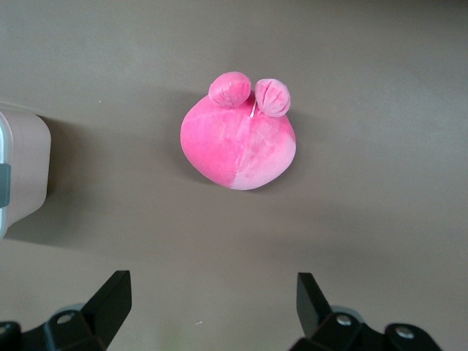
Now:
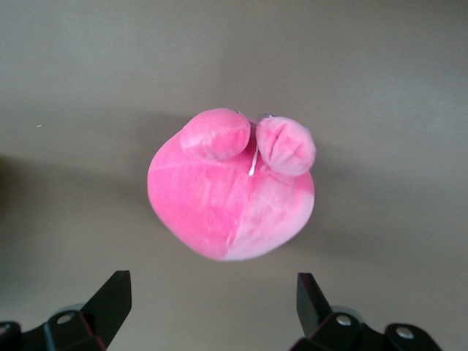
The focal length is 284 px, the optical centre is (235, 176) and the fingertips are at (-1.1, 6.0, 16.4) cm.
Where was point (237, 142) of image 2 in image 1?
[243, 90]
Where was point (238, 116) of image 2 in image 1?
[244, 75]
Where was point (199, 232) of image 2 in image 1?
[218, 159]
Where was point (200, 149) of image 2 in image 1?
[221, 94]
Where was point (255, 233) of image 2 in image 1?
[254, 159]
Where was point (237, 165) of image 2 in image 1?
[243, 111]
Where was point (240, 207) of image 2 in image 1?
[245, 136]
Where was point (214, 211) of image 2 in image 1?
[228, 142]
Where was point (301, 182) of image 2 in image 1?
[285, 127]
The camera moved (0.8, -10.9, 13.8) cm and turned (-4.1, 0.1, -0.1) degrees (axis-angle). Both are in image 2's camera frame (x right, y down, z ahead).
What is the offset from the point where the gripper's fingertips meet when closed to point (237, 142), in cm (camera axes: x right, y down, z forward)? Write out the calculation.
Match in image 1: (243, 90)
Lens distortion: small
With the camera's turn undone = (243, 90) rotated by (4.1, -0.1, 0.1) degrees = (243, 67)
Disparity in y = 67 - 142 = -75 px
Pixels from centre = 67 - 176 = -109 px
Depth = (focal length * move down - pixels from centre * move ahead) / disparity = (284 * (-10.9) - (-109) * 13.8) / (-75) = (-3095.6 - (-1504.2)) / (-75) = -1591.4 / (-75) = 21.2 cm
Right of the camera = (x - centre x) * depth / focal length = (237 - 235) * 21.2 / 284 = 0.1 cm
Down from the camera = (y - centre y) * depth / focal length = (142 - 176) * 21.2 / 284 = -2.5 cm
Offset = (right, down, depth) - fingertips = (0.1, -2.5, 21.2) - (-1.1, 6.0, 16.4) = (1.2, -8.5, 4.8) cm
Would closing now pinch that exact spot? no
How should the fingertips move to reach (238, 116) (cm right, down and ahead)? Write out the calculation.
Match in image 1: (244, 75)
Lens distortion: small
With the camera's turn undone = (244, 75) rotated by (4.1, -0.1, 0.1) degrees = (244, 51)
Disparity in y = 51 - 116 = -65 px
Pixels from centre = 51 - 176 = -125 px
Depth = (focal length * move down - pixels from centre * move ahead) / disparity = (284 * (-10.9) - (-125) * 13.8) / (-65) = (-3095.6 - (-1725)) / (-65) = -1370.6 / (-65) = 21.1 cm
Right of the camera = (x - centre x) * depth / focal length = (238 - 235) * 21.1 / 284 = 0.2 cm
Down from the camera = (y - centre y) * depth / focal length = (116 - 176) * 21.1 / 284 = -4.5 cm
Offset = (right, down, depth) - fingertips = (0.2, -4.5, 21.1) - (-1.1, 6.0, 16.4) = (1.3, -10.5, 4.7) cm
Would closing now pinch that exact spot? no
